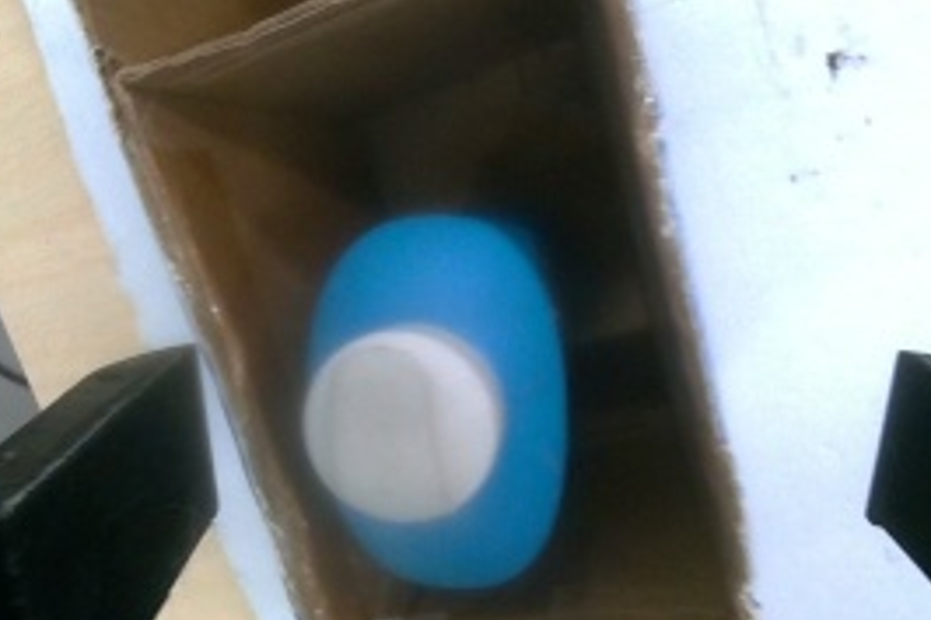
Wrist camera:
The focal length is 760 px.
the blue bottle @ (435, 397) camera range: 12 cm
range to the box @ (299, 138): 23 cm
length estimate for the blue bottle @ (435, 397): 8 cm
